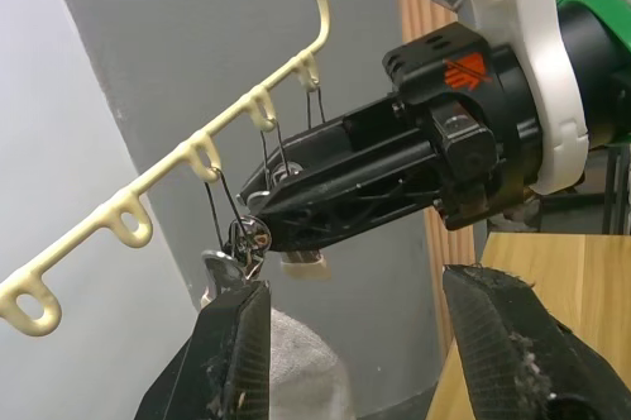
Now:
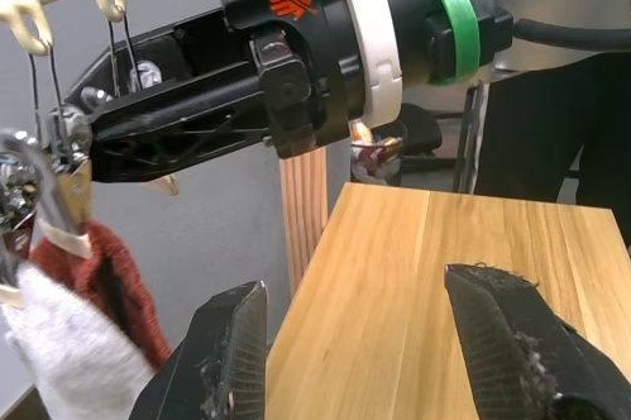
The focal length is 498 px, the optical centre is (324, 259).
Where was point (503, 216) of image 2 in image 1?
out of view
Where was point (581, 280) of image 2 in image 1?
out of view
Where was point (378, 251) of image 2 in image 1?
hidden
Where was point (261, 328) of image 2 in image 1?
on the gripper
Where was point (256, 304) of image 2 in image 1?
on the gripper
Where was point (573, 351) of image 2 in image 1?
on the gripper
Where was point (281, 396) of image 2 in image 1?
out of view
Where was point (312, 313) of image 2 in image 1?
hidden
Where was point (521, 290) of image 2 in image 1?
on the gripper
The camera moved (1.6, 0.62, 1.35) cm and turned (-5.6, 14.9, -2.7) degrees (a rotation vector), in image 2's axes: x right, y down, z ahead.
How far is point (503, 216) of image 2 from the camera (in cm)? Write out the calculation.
Match in image 1: out of view, so can't triangulate
Depth by eye ≈ 50.6 cm
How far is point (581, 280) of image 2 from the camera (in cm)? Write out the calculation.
Match in image 1: out of view, so can't triangulate
Depth by eye ≈ 42.8 cm
